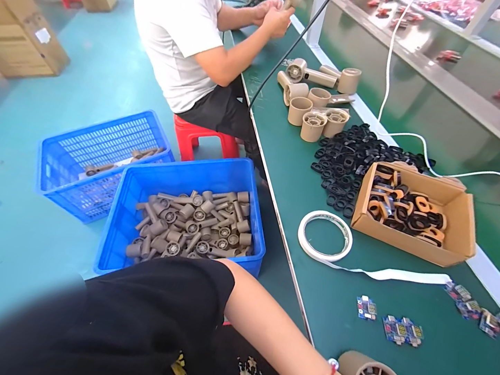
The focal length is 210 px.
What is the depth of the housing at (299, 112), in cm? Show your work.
Edges: (300, 96), (300, 126)
Real size ~ 7.9 cm
Apparent size = 126 - 96 = 30 px
Depth = focal length * real size / apparent size = 210 * 7.9 / 30 = 55.3 cm
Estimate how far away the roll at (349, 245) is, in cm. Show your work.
Edges: (312, 211), (448, 285)
Real size ~ 26.9 cm
Apparent size = sqrt((448 - 312)**2 + (285 - 211)**2) = 155 px
Depth = focal length * real size / apparent size = 210 * 26.9 / 155 = 36.4 cm
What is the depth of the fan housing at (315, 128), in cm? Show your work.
Edges: (311, 111), (311, 142)
Real size ~ 8.0 cm
Apparent size = 142 - 111 = 31 px
Depth = focal length * real size / apparent size = 210 * 8.0 / 31 = 54.2 cm
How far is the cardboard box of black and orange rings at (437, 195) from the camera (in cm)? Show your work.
Edges: (358, 193), (475, 234)
Real size ~ 23.1 cm
Apparent size = sqrt((475 - 358)**2 + (234 - 193)**2) = 124 px
Depth = focal length * real size / apparent size = 210 * 23.1 / 124 = 39.1 cm
